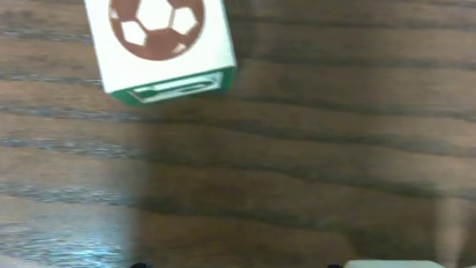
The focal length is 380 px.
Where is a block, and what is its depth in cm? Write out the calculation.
Location: (156, 12)
Edge pixels: (92, 34), (224, 8)
Size in the image = sqrt((224 - 92)**2 + (34 - 8)**2) = 135 px
Real size ~ 3.0 cm
Depth = focal length * real size / size in the image = 380 * 3.0 / 135 = 8.4 cm
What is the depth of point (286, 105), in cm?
11.4
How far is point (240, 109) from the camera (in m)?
0.113
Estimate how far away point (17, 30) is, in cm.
10.9
